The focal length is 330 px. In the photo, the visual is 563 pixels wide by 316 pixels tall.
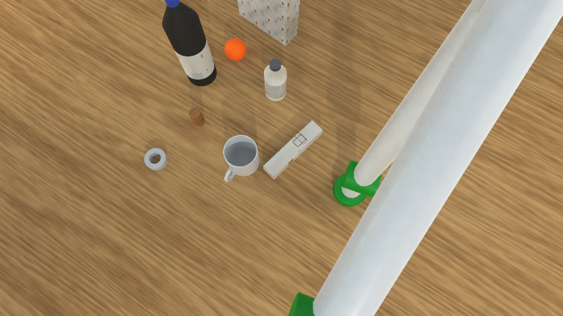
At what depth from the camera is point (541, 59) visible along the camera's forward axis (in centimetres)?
103.9

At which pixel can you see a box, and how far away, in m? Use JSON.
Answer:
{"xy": [293, 149], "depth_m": 0.907}

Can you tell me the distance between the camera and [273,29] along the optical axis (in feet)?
3.329

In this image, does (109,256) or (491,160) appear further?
(491,160)

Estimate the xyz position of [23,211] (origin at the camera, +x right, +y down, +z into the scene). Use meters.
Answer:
(-0.688, 0.143, 0.891)

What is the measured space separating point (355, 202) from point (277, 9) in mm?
566

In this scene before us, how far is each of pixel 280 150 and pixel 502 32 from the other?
0.694m

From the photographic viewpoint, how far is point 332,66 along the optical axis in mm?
1027

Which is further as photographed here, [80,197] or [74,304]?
[80,197]

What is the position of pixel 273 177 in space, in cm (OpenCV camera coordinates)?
(-2.3, 5.2, 90.1)

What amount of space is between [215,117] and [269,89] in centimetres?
18.0

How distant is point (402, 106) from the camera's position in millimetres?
478

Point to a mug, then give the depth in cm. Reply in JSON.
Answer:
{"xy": [240, 156], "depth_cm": 93.6}

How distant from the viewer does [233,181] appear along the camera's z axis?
3.016 feet

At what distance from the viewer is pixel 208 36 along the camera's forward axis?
1.054 m

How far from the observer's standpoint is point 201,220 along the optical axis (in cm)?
88.8

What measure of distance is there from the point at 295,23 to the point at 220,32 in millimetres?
244

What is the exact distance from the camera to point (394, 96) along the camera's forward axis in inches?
39.29

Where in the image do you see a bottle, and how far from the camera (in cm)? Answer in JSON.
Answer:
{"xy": [189, 42], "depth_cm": 80.7}

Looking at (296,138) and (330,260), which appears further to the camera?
(296,138)
